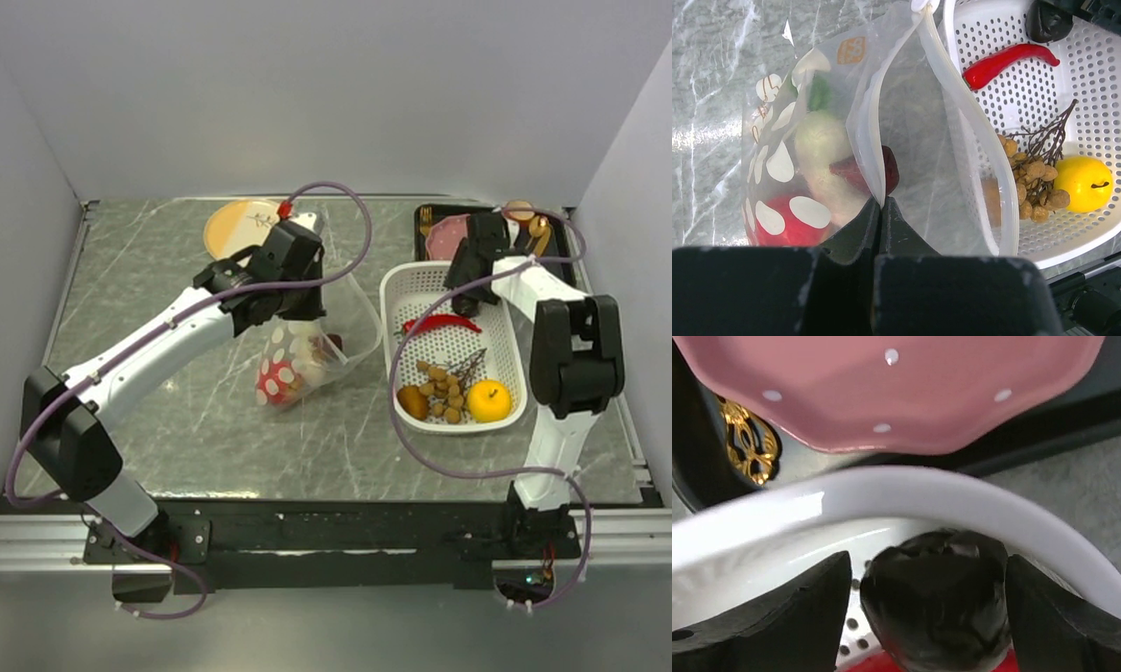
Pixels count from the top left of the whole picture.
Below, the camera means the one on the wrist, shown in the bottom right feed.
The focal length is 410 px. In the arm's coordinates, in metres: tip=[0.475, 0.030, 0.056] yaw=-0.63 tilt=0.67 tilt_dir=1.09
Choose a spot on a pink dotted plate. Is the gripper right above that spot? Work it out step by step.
Pink dotted plate: at (901, 348)
Going straight down, the gripper lands at: (925, 563)
Gap right in the image ≈ -0.013 m
Gap up in the image ≈ 0.079 m
Image right, in the arm's axes = (cos(yaw), sin(yaw)) = (cos(-0.63), sin(-0.63)) = (0.808, -0.589)
Image up, in the arm's axes = (-sin(yaw), cos(yaw)) = (0.589, 0.808)
Move = gap right * image right + gap up * image up = -0.013 * (0.808, -0.589) + 0.079 * (0.589, 0.808) = (0.036, 0.071) m
Target = tip + move = (0.475, 0.030) + (0.036, 0.071) = (0.511, 0.101) m
Length of the move = sqrt(0.036^2 + 0.071^2) = 0.080 m
Lined up (within 0.02 m)? 0.080 >= 0.02, so no
